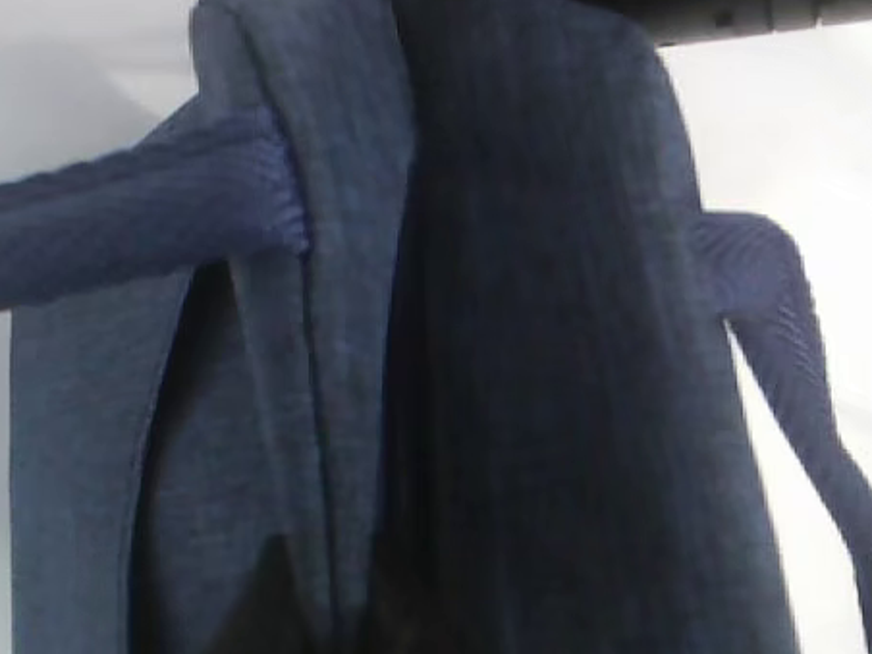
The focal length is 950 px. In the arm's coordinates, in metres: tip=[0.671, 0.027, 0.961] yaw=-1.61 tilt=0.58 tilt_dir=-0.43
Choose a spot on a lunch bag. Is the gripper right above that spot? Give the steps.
Lunch bag: pixel (467, 402)
Where the gripper would land: (182, 549)
Offset right in the image: about 0.014 m
Offset up in the image: about 0.025 m
Image right, in the arm's axes = (cos(yaw), sin(yaw)) = (cos(-1.61), sin(-1.61)) = (-0.039, -0.999)
Image up, in the arm's axes = (-sin(yaw), cos(yaw)) = (0.999, -0.039)
Move = offset right * image right + offset up * image up = 0.014 * (-0.039, -0.999) + 0.025 * (0.999, -0.039) = (0.024, -0.015) m
New position = tip + move = (0.671, 0.027) + (0.024, -0.015) = (0.695, 0.012) m
Length of the move = sqrt(0.024^2 + (-0.015)^2) = 0.028 m
Lined up (within 0.02 m)? 0.028 >= 0.02, so no
